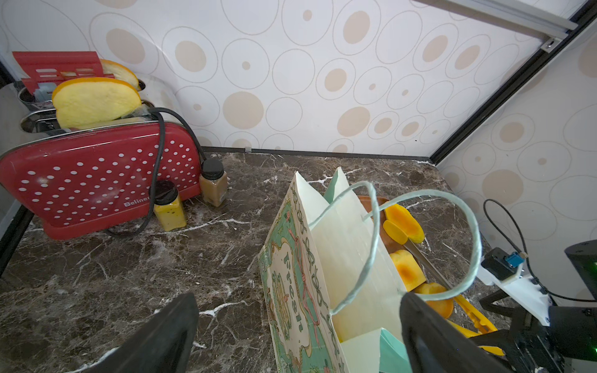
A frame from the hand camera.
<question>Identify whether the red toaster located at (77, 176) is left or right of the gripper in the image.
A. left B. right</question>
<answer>A.</answer>
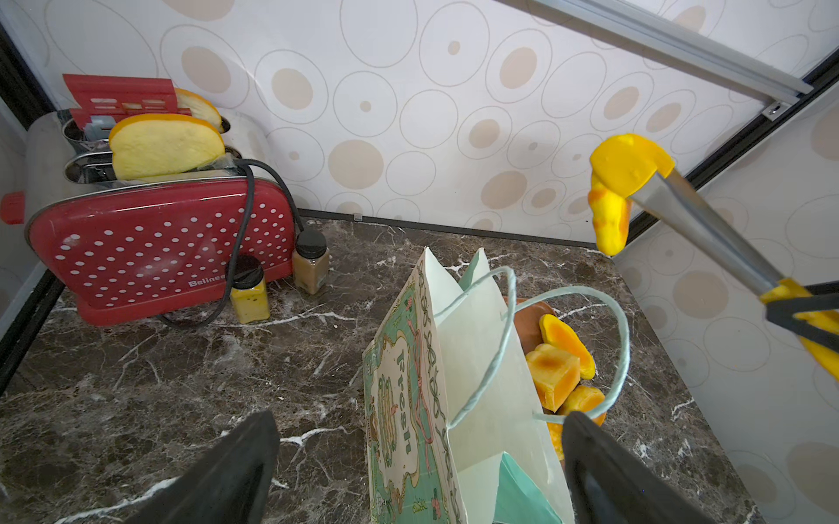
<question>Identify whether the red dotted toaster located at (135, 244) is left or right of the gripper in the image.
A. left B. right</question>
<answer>A.</answer>
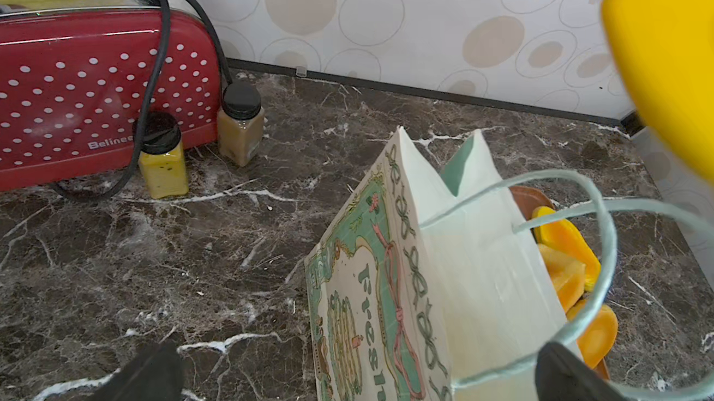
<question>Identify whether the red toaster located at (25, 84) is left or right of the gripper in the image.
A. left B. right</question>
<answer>A.</answer>
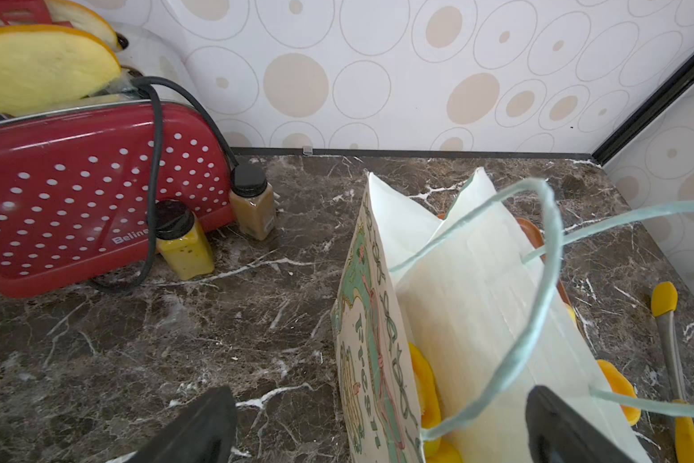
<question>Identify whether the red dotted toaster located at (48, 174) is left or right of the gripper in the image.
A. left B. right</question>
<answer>A.</answer>
